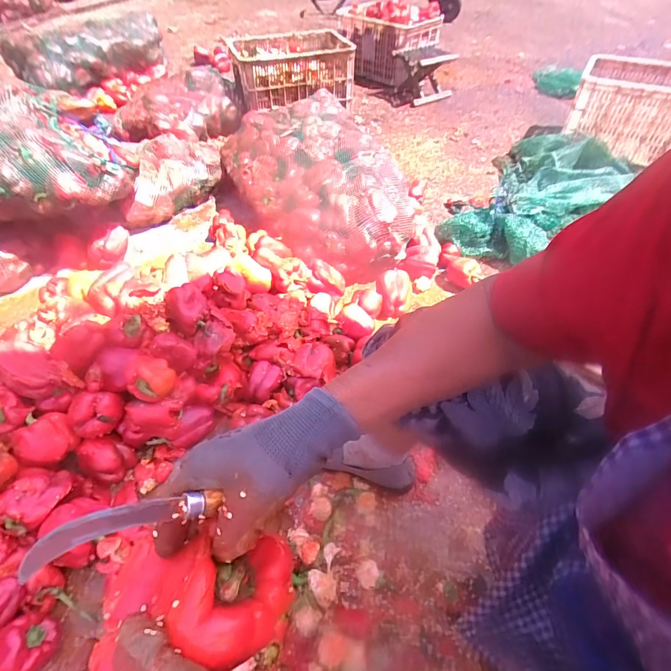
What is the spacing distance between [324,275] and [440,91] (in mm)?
1860

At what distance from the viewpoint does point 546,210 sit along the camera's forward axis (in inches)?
52.09

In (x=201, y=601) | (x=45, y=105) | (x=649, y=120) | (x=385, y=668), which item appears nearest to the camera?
(x=201, y=601)

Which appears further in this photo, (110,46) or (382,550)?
(110,46)

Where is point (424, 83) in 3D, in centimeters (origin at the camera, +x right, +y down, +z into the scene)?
(50.8, -143.6, 221.1)

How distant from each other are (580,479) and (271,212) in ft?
3.382

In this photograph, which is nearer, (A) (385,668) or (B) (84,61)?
(A) (385,668)

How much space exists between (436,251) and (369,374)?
0.948 m

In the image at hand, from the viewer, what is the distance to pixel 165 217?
1342mm

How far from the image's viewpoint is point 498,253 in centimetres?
122.1

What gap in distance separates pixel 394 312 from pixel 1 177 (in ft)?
3.345

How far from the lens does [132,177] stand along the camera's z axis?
1131mm

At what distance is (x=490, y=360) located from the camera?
33.7cm

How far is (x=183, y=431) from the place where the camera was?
78.1 cm

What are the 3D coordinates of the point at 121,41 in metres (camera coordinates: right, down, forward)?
(-1.137, -1.558, 2.059)

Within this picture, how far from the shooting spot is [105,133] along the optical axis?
1150 mm

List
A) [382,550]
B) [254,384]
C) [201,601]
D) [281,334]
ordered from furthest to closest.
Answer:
[281,334]
[254,384]
[382,550]
[201,601]

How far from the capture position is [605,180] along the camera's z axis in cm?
140.2

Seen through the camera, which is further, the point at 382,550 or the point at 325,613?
the point at 382,550

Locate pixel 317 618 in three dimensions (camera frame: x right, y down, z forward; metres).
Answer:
(-0.029, 0.447, 0.612)

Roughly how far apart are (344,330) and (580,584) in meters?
0.702

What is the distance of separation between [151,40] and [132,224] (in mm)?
1550

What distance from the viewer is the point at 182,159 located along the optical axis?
56.26 inches
